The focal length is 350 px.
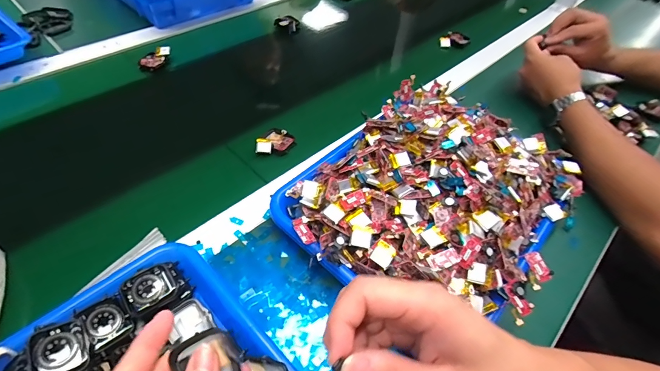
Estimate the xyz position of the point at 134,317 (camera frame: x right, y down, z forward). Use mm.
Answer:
(-167, 114, 304)

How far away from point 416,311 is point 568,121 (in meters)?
0.465

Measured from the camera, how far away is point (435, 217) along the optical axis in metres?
0.351

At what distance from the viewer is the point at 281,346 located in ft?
1.046

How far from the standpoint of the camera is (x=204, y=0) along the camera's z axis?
2.188ft

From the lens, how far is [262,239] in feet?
1.278

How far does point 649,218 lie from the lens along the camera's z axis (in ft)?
1.329

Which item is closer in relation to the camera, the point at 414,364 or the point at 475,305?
the point at 414,364

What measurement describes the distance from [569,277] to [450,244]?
19.7 centimetres

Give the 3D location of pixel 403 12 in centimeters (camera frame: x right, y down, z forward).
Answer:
(22.8, -53.7, 109.7)

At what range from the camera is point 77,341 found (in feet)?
0.891

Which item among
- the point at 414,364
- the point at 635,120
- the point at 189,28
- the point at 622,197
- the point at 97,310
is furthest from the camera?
the point at 189,28

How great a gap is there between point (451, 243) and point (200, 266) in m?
0.238

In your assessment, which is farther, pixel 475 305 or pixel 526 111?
pixel 526 111

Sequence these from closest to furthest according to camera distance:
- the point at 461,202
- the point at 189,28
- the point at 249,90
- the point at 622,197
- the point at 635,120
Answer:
the point at 461,202
the point at 622,197
the point at 635,120
the point at 189,28
the point at 249,90

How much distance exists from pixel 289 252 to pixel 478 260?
0.633 feet

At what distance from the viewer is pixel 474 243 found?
330mm

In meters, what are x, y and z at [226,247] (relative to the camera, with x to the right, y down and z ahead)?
(-0.111, 0.066, 0.381)

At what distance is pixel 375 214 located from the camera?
36.0cm

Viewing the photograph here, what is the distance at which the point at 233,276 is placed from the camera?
0.359 metres

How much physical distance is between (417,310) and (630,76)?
0.750 metres

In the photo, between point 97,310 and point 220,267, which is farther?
point 220,267

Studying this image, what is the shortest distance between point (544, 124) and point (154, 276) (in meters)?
0.568
